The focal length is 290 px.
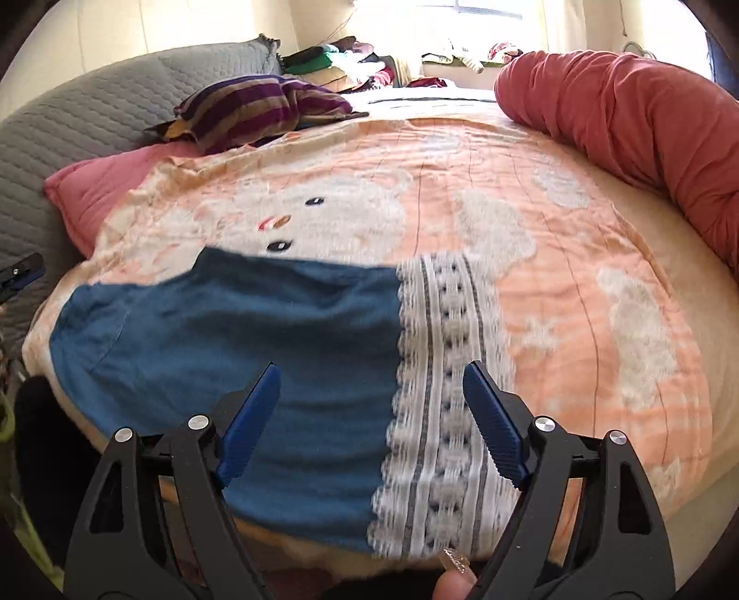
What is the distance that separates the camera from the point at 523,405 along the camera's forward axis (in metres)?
0.078

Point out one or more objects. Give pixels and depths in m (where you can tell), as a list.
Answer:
- striped pillow (263, 106): 0.662 m
- pants (239, 350): 0.197 m
- bed (578, 276): 0.209 m
- red bolster (647, 116)

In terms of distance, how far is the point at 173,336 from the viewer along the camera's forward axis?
0.219 m

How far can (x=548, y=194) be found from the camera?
1.094 feet

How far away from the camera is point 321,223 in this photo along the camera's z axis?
33.8cm

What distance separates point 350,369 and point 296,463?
69 millimetres

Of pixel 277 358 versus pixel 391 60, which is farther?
pixel 391 60

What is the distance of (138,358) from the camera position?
0.204 meters

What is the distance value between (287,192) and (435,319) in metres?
0.372

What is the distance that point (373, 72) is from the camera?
5.615ft

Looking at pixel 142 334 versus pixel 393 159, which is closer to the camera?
pixel 142 334

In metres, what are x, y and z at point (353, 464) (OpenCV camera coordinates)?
(-0.009, 0.092, 0.134)

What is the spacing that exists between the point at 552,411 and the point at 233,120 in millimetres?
906

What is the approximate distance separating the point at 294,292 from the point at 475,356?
15.2 cm

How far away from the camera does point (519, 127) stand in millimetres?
612

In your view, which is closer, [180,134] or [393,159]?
[393,159]

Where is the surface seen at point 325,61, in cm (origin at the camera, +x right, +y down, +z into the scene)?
(-29.4, -155.0, 139.0)

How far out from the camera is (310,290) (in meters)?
0.232
